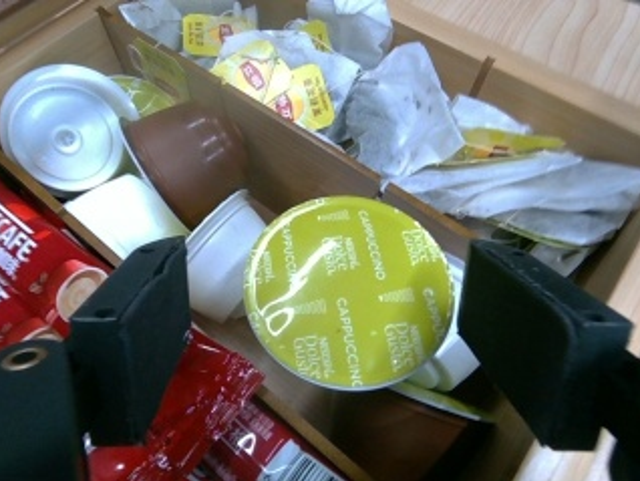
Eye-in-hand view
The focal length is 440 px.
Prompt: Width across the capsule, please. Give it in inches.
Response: 2.0 inches

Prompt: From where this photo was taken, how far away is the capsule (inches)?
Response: 4.3 inches

